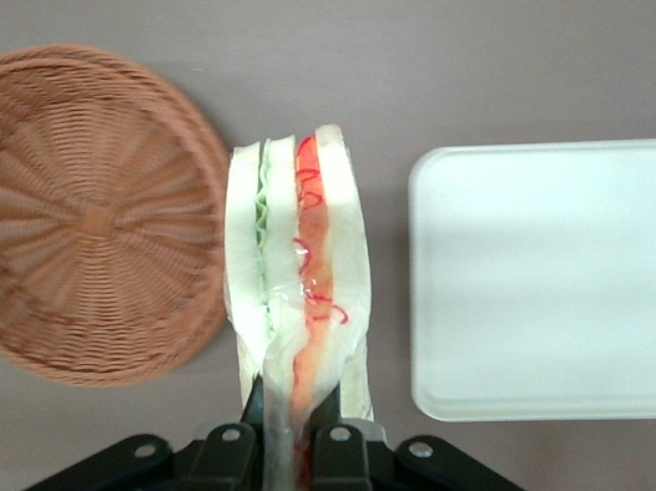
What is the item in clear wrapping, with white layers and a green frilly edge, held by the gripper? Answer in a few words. A wrapped sandwich
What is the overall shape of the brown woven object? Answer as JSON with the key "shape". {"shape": "round"}
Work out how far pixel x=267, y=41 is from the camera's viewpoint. 42.1 centimeters
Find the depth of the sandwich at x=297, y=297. 15.4 centimeters
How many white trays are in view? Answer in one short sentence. There is one white tray.
